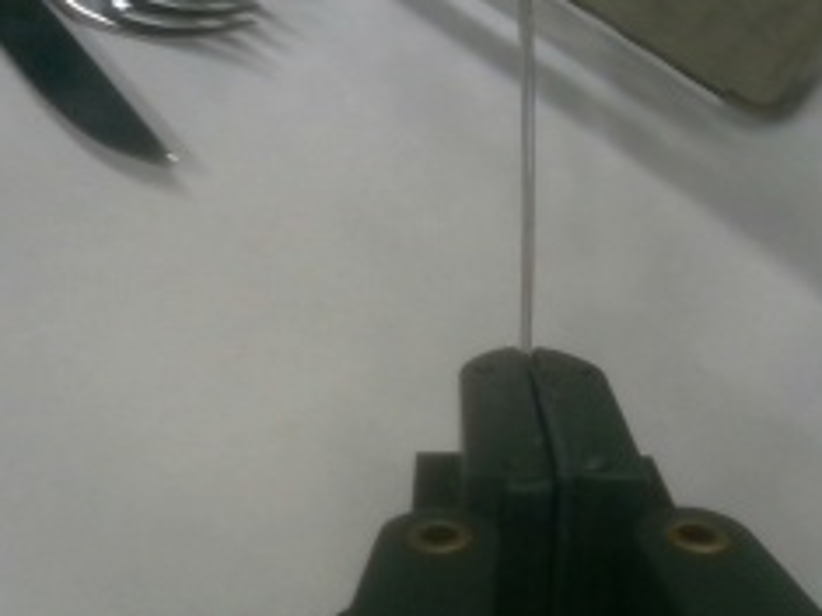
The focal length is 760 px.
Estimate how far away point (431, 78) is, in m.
0.178
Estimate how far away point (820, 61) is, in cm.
17.1
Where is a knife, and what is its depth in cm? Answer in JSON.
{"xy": [47, 54], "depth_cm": 18.1}
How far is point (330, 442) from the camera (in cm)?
15.2
